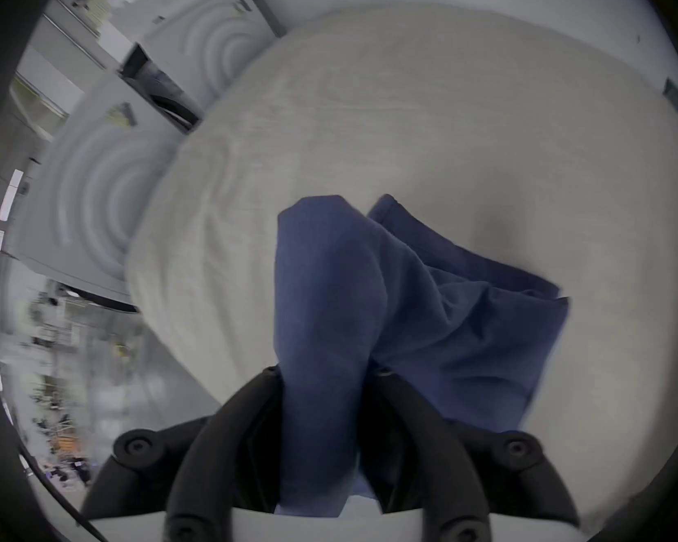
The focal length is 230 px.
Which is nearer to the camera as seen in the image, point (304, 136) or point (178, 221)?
point (304, 136)

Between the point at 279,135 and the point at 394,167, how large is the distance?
0.188 meters

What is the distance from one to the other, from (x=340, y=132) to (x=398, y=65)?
18.1cm

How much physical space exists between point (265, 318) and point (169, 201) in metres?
0.359

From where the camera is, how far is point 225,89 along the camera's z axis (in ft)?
1.810

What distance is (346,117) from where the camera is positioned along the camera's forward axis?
25.7 cm

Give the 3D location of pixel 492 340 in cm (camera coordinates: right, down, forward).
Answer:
(11.5, 5.4, 14.5)

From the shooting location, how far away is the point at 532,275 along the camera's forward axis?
14.5 centimetres

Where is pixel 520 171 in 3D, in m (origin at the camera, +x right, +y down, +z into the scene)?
(0.179, -0.093, 0.167)

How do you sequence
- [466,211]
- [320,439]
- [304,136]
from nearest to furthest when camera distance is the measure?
[320,439] < [466,211] < [304,136]

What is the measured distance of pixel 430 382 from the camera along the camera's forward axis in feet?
0.490

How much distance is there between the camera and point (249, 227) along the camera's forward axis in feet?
0.849

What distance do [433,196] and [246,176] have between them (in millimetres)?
246

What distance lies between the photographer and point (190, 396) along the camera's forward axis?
2.963ft

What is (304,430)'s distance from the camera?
7.5 centimetres

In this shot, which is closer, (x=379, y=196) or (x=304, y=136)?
(x=379, y=196)

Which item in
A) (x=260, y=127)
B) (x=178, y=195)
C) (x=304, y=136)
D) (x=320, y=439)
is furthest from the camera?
(x=178, y=195)

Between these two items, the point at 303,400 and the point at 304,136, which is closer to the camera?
the point at 303,400

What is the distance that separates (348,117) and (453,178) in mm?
162

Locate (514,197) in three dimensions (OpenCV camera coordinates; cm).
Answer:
(16.1, -6.4, 16.5)

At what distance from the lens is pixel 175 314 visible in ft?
0.907

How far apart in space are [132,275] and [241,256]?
35.3 centimetres

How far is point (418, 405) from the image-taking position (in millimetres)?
69
